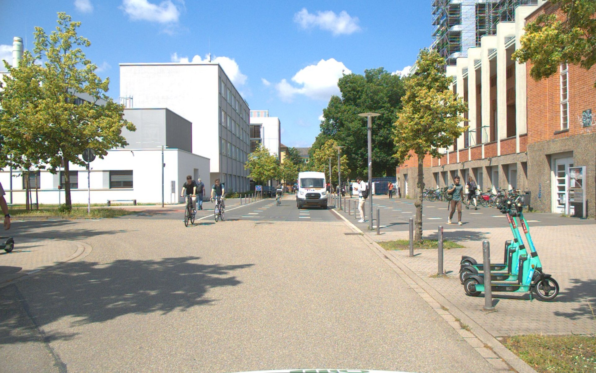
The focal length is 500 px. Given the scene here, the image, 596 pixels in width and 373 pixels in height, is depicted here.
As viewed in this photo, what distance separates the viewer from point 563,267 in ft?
28.4

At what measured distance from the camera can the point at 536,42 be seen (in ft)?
14.4

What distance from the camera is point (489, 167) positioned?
35938 mm

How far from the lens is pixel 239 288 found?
7.33 metres

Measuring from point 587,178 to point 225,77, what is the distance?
177 ft

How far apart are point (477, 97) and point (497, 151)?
6.73 meters

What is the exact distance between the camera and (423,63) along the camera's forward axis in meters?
12.6

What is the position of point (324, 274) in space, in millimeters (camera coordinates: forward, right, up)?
(8486, 365, -1469)

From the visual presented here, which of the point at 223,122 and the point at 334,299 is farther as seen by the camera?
the point at 223,122

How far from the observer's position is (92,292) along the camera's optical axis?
22.9 feet

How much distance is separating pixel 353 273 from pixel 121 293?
3829 mm

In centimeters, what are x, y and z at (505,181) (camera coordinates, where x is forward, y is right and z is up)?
(3299, 1333, 14)

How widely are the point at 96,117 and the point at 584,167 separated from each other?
848 inches

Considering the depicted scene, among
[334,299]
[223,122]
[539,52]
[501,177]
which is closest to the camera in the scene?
[539,52]

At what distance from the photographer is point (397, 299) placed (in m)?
6.75

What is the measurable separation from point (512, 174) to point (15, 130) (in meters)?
28.3

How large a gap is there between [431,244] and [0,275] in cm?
920

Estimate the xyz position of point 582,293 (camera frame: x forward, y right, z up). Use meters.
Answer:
(6.71, 3.75, -1.40)

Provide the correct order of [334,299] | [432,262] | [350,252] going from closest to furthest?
[334,299] < [432,262] < [350,252]

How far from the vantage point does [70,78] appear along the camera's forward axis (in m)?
23.7

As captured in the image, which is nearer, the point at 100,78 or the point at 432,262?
the point at 432,262

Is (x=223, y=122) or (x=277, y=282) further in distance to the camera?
(x=223, y=122)

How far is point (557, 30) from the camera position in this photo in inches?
166
